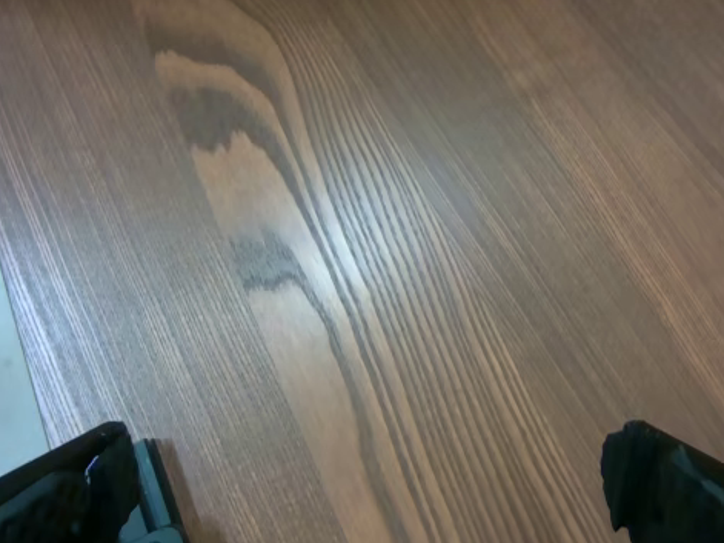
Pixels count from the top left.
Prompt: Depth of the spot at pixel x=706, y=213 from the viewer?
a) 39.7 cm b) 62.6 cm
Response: a

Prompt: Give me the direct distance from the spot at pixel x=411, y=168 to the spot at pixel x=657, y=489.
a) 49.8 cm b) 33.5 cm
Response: b

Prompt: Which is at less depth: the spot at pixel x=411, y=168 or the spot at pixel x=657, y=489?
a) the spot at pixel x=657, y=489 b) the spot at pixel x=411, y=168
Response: a

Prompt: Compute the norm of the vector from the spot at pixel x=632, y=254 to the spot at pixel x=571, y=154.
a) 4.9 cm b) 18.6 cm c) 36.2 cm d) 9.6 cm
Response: d

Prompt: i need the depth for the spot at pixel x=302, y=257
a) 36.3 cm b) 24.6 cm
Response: a

